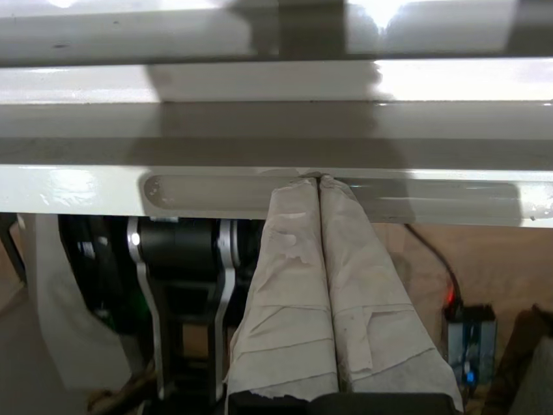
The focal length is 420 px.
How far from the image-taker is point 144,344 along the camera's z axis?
74.2 cm

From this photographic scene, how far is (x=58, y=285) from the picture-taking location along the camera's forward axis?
0.654m

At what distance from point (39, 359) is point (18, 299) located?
0.524 feet

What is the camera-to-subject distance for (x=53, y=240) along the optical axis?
0.610 m

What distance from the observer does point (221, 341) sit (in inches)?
26.31

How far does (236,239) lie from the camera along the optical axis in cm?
61.1

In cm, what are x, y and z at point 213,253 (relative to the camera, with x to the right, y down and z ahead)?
(-9.1, 6.8, 61.8)

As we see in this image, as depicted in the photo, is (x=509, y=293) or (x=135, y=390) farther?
(x=509, y=293)

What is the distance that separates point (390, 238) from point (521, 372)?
1.549 feet

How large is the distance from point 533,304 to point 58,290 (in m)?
0.895

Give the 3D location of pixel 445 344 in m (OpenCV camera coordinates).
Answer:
(0.368, 0.298, 0.900)

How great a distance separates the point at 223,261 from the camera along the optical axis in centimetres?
61.8

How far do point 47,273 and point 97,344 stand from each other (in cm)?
15.7

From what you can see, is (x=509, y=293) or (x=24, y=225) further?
(x=509, y=293)

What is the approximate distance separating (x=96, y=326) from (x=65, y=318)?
51 millimetres

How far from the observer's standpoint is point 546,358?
2.492 ft

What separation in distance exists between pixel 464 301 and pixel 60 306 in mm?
775

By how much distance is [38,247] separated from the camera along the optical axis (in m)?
0.621

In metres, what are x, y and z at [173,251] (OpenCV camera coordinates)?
(-0.152, 0.066, 0.630)

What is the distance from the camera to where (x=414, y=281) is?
34.16 inches
